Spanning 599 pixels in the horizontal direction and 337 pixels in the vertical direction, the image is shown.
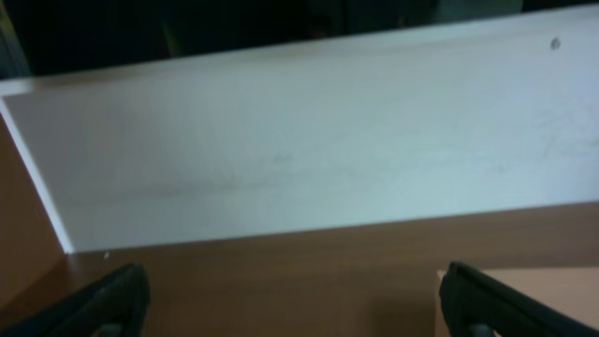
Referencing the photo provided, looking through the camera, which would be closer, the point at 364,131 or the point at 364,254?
the point at 364,254

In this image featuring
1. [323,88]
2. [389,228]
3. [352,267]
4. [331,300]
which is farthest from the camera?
[389,228]

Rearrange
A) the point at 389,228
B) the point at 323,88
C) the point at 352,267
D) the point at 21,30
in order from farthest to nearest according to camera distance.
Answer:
the point at 21,30 > the point at 389,228 > the point at 323,88 > the point at 352,267

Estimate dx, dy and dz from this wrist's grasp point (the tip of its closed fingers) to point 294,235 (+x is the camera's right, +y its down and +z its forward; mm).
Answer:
(-14, 110, 568)

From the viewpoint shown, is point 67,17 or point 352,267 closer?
point 352,267

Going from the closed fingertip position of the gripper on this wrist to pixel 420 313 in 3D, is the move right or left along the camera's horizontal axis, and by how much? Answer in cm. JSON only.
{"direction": "right", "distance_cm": 16.9}

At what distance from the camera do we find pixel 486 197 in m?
0.651

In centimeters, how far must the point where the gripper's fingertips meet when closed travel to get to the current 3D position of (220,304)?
44.9

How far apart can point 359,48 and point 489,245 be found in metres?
0.431

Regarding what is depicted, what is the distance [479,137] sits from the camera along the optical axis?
2.006 feet

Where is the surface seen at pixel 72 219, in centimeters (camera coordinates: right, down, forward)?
(-51.6, 11.3, 67.8)

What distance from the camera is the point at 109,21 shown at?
2.187ft

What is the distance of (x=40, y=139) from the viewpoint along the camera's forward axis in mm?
622

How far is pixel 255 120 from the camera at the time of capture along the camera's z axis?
0.606 metres

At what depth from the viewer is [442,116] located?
600 millimetres

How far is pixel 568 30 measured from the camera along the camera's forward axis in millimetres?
549

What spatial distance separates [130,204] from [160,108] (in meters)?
0.230

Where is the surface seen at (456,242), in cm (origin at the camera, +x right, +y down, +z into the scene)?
(29.0, 13.8, 56.6)

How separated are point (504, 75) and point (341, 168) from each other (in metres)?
0.358

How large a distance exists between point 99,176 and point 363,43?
607 mm

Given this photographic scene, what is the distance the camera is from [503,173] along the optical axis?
2.082ft

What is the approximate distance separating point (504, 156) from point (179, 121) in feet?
2.197

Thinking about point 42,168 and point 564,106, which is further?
point 42,168

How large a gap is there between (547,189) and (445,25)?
0.413 meters

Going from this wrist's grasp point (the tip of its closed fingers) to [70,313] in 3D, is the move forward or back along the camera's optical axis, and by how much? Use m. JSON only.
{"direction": "back", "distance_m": 0.032}

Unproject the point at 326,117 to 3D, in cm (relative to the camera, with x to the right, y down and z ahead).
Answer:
(4.9, -10.2, 60.3)

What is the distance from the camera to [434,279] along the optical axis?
18.99 inches
